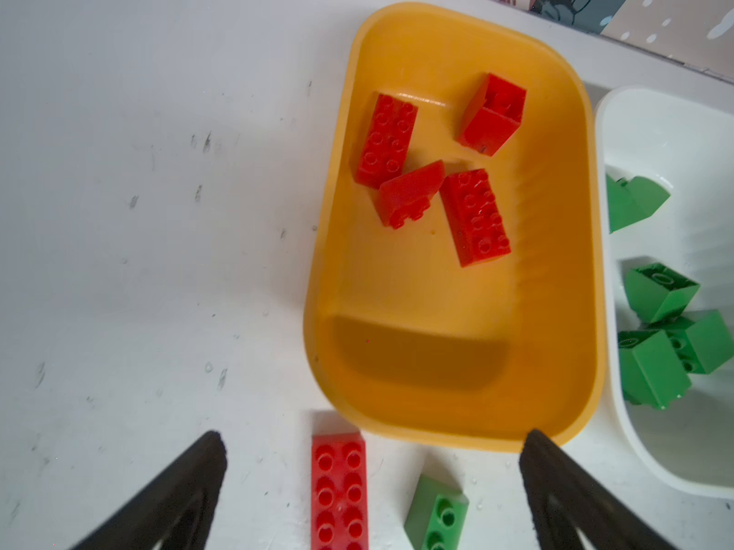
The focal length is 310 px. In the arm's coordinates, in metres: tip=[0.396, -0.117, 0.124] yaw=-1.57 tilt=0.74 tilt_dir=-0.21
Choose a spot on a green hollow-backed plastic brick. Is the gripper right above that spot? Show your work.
Green hollow-backed plastic brick: pixel (438, 508)
Where the gripper would land: (347, 417)
Error right in the picture ≈ 0.057 m
Error up in the picture ≈ -0.053 m
Picture right, in the arm's axes = (cos(yaw), sin(yaw)) = (cos(-1.57), sin(-1.57)) = (0.001, -1.000)
Picture up, in the arm's axes = (-sin(yaw), cos(yaw)) = (1.000, 0.001)
Move = error right * picture right + error up * picture up = 0.057 * (0.001, -1.000) + (-0.053) * (1.000, 0.001) = (-0.053, -0.057) m
New position = tip + move = (0.396, -0.117) + (-0.053, -0.057) = (0.343, -0.174) m
Length of the move = sqrt((-0.053)^2 + (-0.057)^2) = 0.078 m
Lined up (within 0.02 m)? 0.078 >= 0.02, so no
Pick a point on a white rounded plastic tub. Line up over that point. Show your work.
White rounded plastic tub: pixel (728, 443)
Where the gripper would land: (347, 417)
Error right in the picture ≈ 0.275 m
Error up in the picture ≈ -0.033 m
Picture right, in the arm's axes = (cos(yaw), sin(yaw)) = (cos(-1.57), sin(-1.57)) = (0.001, -1.000)
Picture up, in the arm's axes = (-sin(yaw), cos(yaw)) = (1.000, 0.001)
Move = error right * picture right + error up * picture up = 0.275 * (0.001, -1.000) + (-0.033) * (1.000, 0.001) = (-0.033, -0.275) m
New position = tip + move = (0.396, -0.117) + (-0.033, -0.275) = (0.363, -0.392) m
Length of the move = sqrt((-0.033)^2 + (-0.275)^2) = 0.277 m
Lined up already (within 0.02 m)? 0.277 >= 0.02, so no
